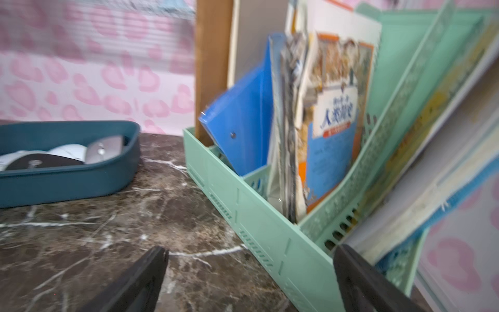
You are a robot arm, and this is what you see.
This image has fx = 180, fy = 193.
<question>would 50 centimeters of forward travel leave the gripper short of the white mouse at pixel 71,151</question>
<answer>No</answer>
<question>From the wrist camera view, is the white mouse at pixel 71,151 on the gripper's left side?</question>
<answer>Yes</answer>
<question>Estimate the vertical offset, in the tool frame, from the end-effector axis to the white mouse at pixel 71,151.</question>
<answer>4.7 centimeters down</answer>
